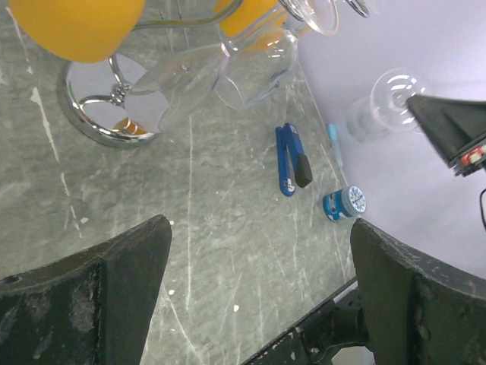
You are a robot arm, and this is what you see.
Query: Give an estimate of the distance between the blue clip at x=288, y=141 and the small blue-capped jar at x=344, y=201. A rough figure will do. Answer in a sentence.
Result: The distance is about 17 centimetres.
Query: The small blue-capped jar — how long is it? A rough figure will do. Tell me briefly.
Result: around 9 centimetres
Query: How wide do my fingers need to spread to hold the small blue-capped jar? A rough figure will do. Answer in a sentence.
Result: My estimate is 6 centimetres.
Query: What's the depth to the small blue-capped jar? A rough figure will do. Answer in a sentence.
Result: It's roughly 68 centimetres from the lens.
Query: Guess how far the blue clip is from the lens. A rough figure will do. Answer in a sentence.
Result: Its depth is about 66 centimetres.
